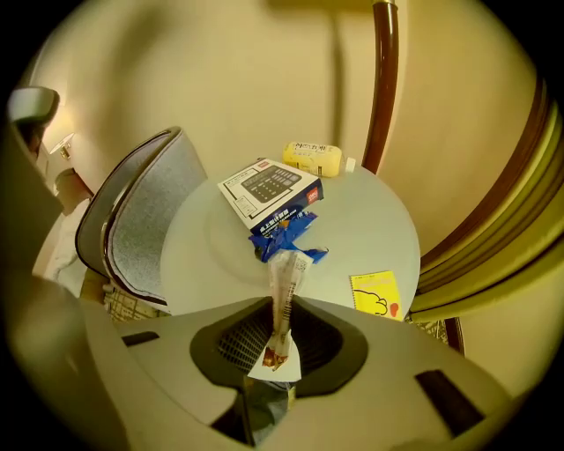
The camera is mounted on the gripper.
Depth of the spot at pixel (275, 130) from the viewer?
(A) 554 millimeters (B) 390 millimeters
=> (A)
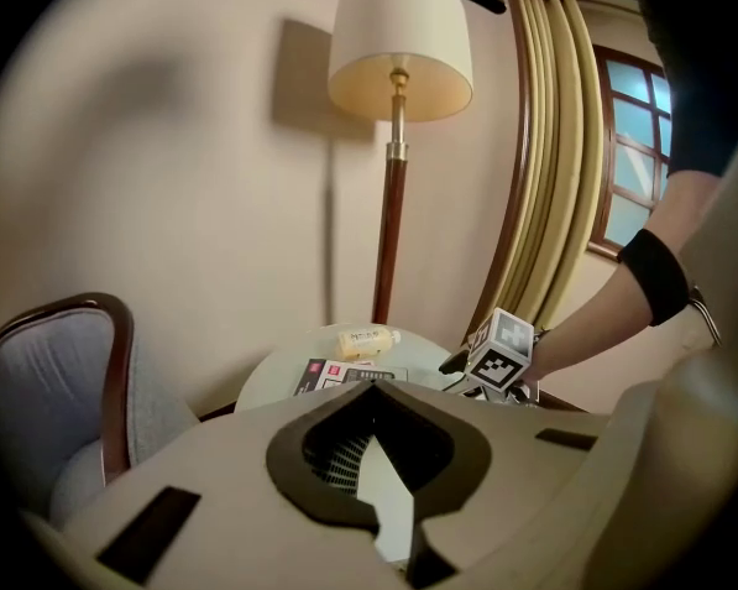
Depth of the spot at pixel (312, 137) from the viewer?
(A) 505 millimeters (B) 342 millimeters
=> (A)
